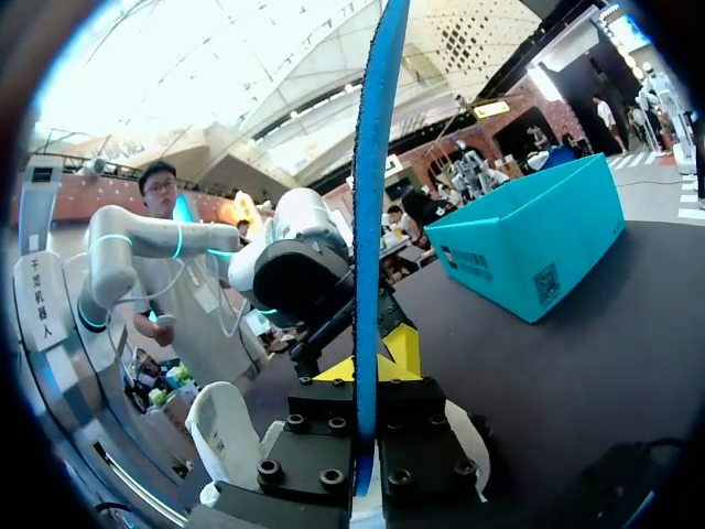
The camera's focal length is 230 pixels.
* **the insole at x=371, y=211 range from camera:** 6 cm.
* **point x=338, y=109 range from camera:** 528 cm.
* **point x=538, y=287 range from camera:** 22 cm.
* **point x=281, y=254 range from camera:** 19 cm.
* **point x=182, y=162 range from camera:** 345 cm.
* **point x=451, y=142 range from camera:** 630 cm.
